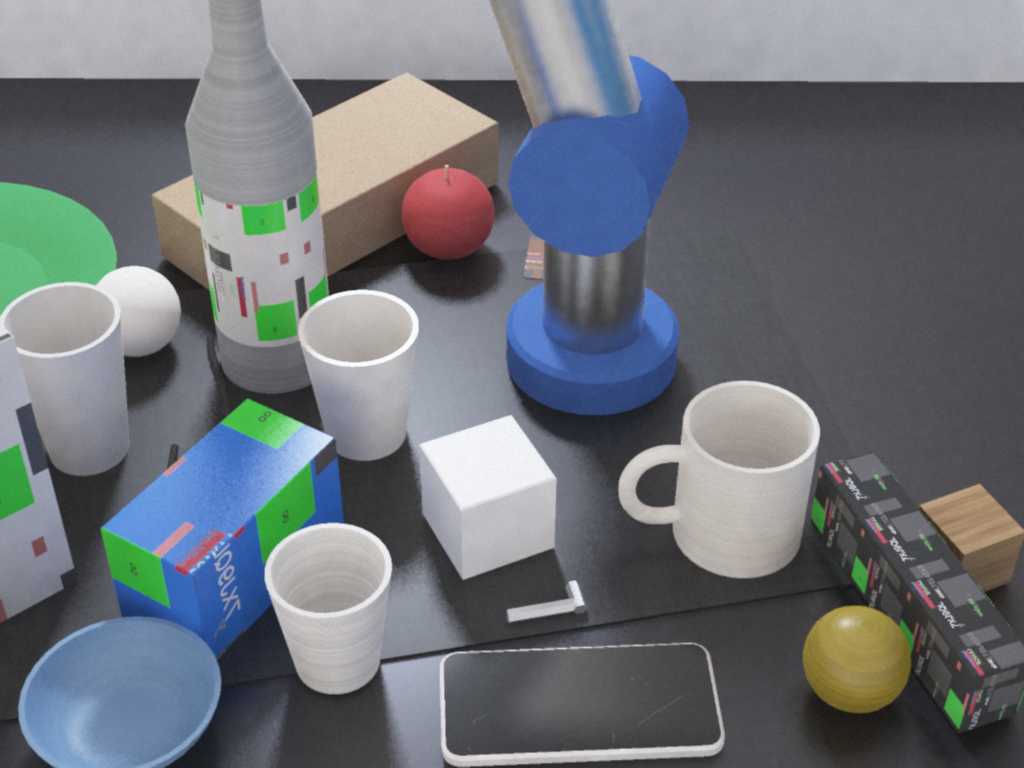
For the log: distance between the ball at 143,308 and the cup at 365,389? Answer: 0.184 meters
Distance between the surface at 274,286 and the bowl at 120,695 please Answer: 0.274 meters
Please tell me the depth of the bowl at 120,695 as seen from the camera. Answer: 0.869 meters
